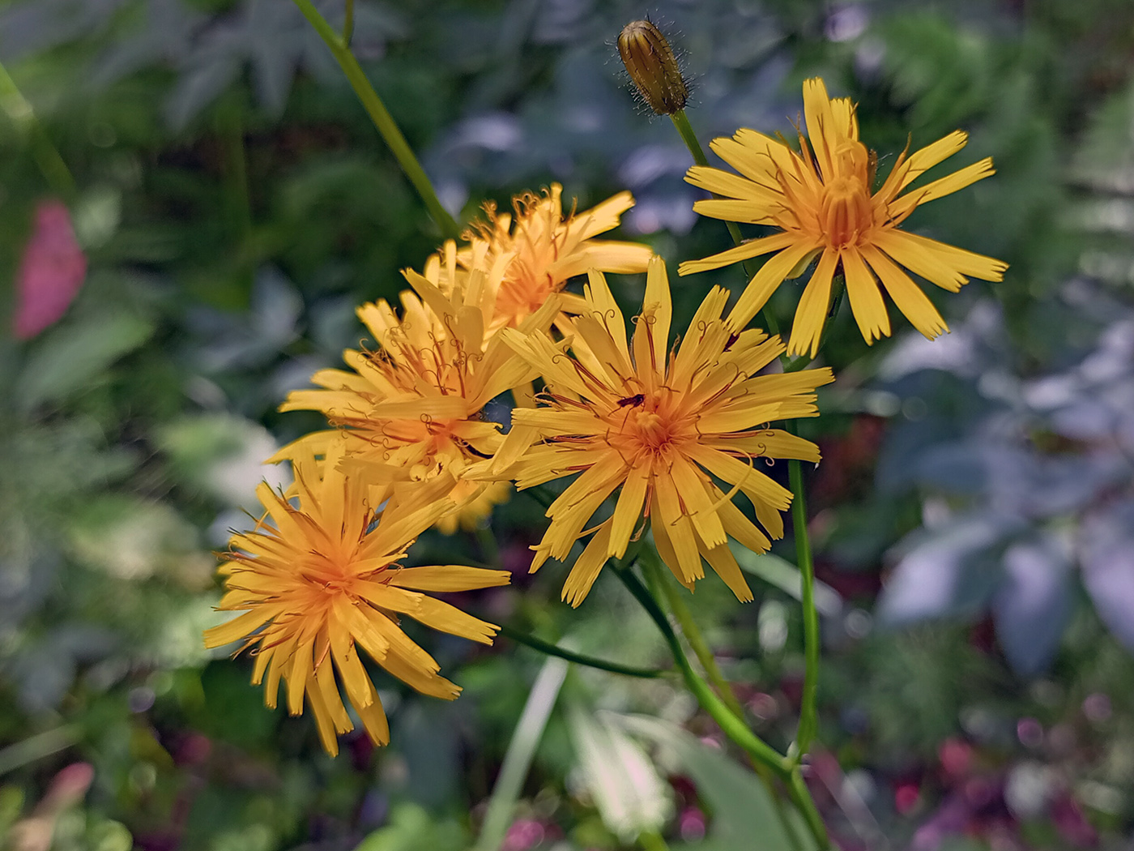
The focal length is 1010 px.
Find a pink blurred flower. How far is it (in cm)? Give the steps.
Location: (48, 270)
Edges: (30, 338), (61, 202)
Span in the image = √((61 - 30)² + (338 - 202)²) = 139 px
Real span ≈ 2.6 cm
Depth = focal length × real span / span in the image = 1010 × 2.6 / 139 = 18.9 cm
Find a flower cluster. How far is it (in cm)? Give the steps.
Location: (569, 410)
Edges: (211, 643), (960, 143)
Span in the image = √((960 - 211)² + (643 - 143)²) = 901 px
Real span ≈ 8.4 cm
Depth = focal length × real span / span in the image = 1010 × 8.4 / 901 = 9.4 cm
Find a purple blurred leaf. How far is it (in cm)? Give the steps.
Location: (944, 570)
Edges: (879, 618), (1014, 521)
Span in the image = √((1014 - 879)² + (618 - 521)²) = 166 px
Real span ≈ 2.2 cm
Depth = focal length × real span / span in the image = 1010 × 2.2 / 166 = 13.4 cm
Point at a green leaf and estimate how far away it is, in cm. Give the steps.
Location: (77, 357)
Edges: (16, 394), (142, 317)
Span in the image = √((142 - 16)² + (394 - 317)²) = 148 px
Real span ≈ 2.6 cm
Depth = focal length × real span / span in the image = 1010 × 2.6 / 148 = 17.7 cm
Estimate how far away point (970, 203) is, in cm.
16.6
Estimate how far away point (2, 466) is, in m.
0.179
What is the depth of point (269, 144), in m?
0.230
